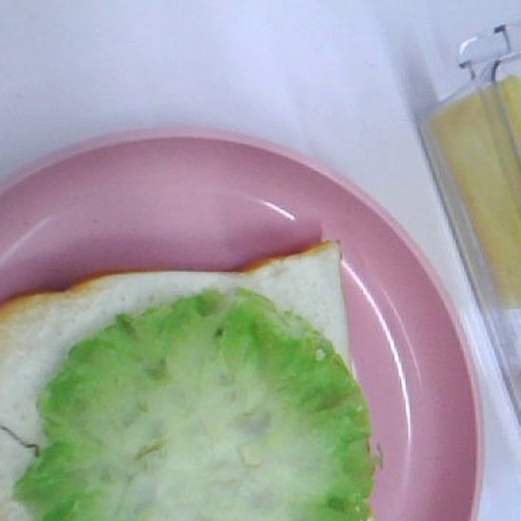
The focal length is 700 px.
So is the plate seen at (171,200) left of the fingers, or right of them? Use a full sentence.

The lateral correction needed for the plate seen at (171,200) is to the left.

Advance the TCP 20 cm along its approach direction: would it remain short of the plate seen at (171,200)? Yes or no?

no

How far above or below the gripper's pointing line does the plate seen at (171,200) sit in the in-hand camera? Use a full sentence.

The up/down offset of the plate seen at (171,200) from the tool axis, in the tool frame, is 1.9 cm up.

